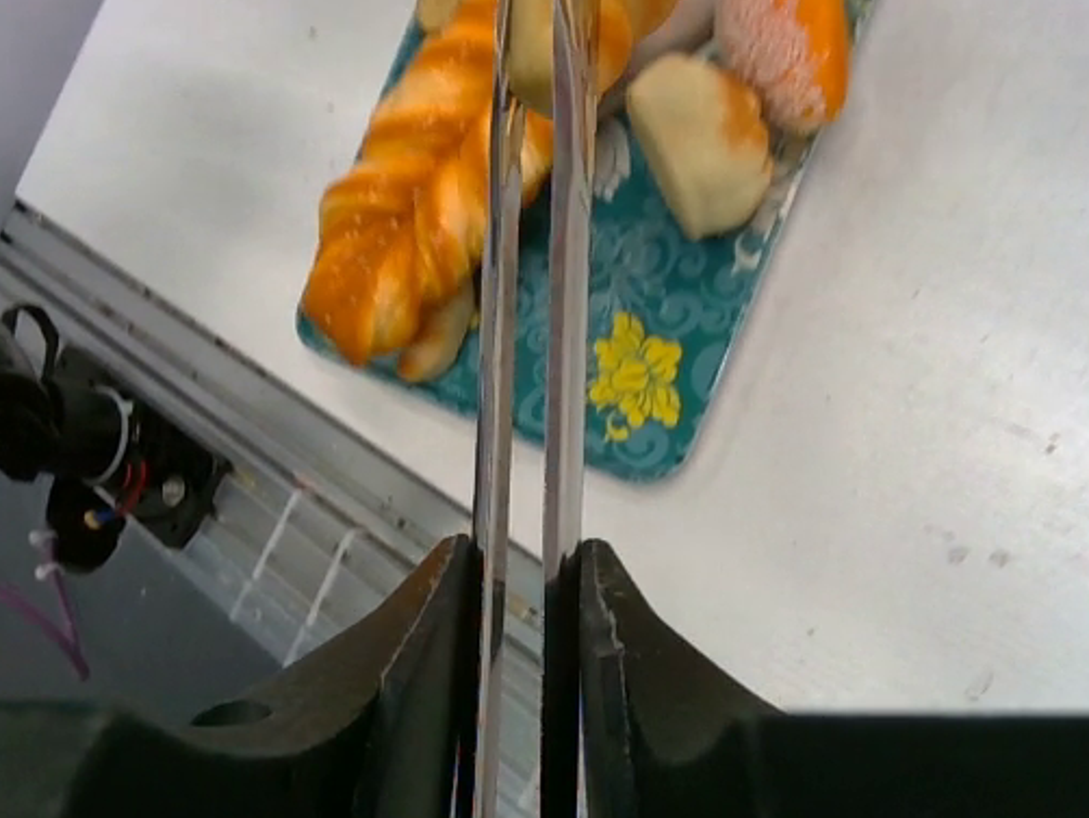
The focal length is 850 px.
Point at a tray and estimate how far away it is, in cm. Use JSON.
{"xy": [671, 298], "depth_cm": 41.7}
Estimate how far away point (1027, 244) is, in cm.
35.2
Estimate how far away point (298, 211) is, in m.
0.55
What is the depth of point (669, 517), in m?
0.41
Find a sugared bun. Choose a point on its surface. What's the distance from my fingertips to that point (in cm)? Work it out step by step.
Where the fingertips would meet: pixel (526, 558), depth ≈ 14.9 cm
Sugared bun: pixel (782, 11), depth ≈ 34.7 cm
Ahead = object depth - fingertip depth = 34.7 - 14.9 = 19.8 cm
Right of the fingertips ≈ 9.7 cm
Down from the fingertips ≈ -20.3 cm
Total distance = sqrt(ahead^2 + right^2 + down^2) = sqrt(19.8^2 + 9.7^2 + (-20.3)^2) = 30.0 cm
